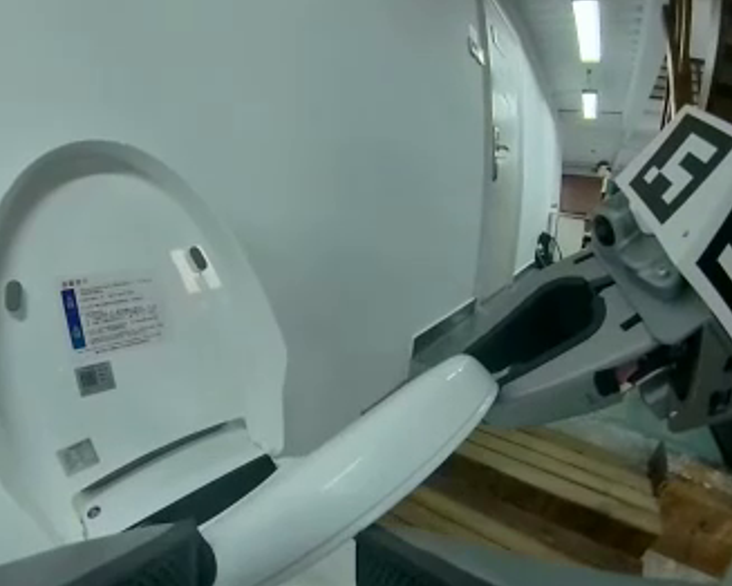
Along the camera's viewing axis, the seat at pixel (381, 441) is 10 centimeters out.
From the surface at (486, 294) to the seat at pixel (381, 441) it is 243 centimeters.
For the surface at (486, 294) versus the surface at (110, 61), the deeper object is the surface at (486, 294).
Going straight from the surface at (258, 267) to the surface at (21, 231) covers 45 centimeters.
